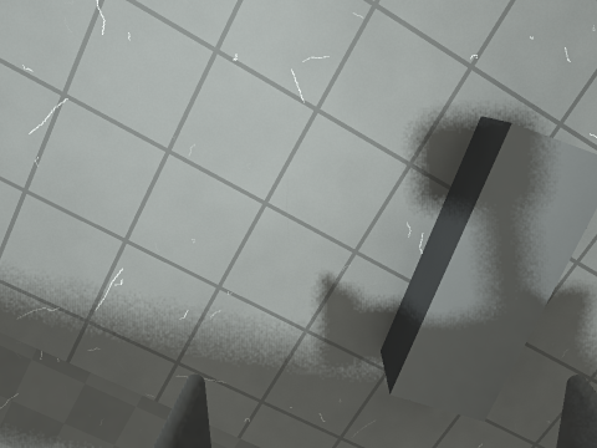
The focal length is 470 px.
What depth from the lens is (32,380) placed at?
0.24 m

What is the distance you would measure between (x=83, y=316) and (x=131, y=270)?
3.4cm

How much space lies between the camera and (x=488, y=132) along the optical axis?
0.597ft

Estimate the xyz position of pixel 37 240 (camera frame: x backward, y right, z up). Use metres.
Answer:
(-0.221, -0.117, -0.008)

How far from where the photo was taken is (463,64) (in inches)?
7.47

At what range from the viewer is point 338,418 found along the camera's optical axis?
9.58 inches

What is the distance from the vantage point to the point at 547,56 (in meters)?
0.19

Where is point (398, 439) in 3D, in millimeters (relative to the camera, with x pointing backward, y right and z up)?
(-246, 53, -114)

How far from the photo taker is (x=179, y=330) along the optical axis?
0.23 meters

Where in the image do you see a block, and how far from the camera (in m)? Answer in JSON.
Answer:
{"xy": [490, 265], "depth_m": 0.179}

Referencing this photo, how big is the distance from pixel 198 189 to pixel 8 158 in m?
0.08

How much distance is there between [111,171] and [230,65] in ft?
0.23

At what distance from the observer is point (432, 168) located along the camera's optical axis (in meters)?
0.20

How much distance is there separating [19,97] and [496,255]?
204mm

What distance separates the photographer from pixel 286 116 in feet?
0.65
